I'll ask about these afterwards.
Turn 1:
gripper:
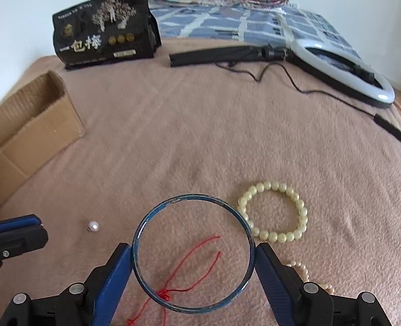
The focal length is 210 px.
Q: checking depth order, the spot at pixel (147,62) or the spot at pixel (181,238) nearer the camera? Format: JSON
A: {"answer": "spot at pixel (181,238)"}
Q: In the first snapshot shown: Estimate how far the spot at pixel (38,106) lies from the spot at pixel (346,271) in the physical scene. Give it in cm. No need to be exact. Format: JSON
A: {"answer_cm": 49}
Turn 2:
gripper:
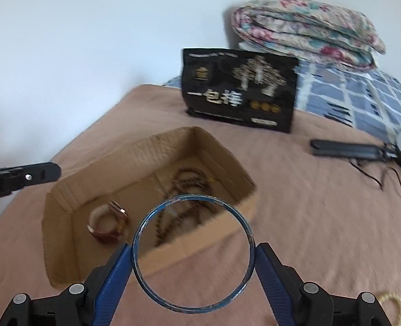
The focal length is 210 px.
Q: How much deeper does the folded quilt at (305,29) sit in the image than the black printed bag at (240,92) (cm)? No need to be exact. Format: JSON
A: {"answer_cm": 36}
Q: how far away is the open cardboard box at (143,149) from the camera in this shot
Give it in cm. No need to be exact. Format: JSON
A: {"answer_cm": 32}
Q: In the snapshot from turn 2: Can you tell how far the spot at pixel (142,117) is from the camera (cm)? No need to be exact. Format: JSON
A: {"answer_cm": 50}
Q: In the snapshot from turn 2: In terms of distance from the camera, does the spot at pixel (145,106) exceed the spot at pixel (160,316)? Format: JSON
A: {"answer": true}
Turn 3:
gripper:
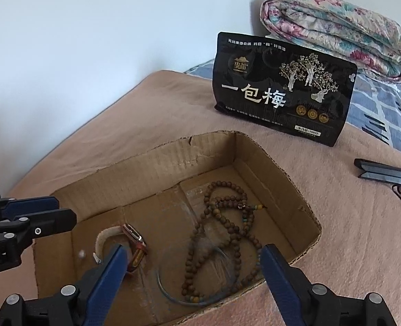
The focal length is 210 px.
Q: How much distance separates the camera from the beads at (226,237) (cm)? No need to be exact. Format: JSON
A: {"answer_cm": 21}
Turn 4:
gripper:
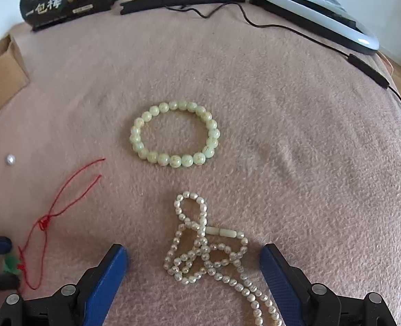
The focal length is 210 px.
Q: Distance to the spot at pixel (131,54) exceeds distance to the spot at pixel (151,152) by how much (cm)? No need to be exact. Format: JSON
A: {"answer_cm": 7}
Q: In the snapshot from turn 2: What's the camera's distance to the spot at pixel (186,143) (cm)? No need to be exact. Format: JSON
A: {"answer_cm": 35}
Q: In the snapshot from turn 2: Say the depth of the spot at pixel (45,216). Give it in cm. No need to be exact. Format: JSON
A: {"answer_cm": 23}
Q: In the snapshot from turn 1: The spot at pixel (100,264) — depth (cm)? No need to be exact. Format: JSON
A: {"answer_cm": 15}
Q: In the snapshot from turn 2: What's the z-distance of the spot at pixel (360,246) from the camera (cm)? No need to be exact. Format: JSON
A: {"answer_cm": 21}
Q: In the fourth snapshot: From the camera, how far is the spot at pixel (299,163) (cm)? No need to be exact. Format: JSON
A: {"answer_cm": 14}
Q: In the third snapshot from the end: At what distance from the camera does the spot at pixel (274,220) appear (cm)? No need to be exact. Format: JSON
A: {"answer_cm": 26}
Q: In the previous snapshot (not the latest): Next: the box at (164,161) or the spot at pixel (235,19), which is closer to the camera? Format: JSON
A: {"answer": "box at (164,161)"}
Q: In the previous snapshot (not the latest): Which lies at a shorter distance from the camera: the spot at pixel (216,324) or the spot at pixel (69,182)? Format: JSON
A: {"answer": "spot at pixel (216,324)"}
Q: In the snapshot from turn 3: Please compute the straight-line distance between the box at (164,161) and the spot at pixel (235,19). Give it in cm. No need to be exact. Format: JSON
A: {"answer_cm": 80}
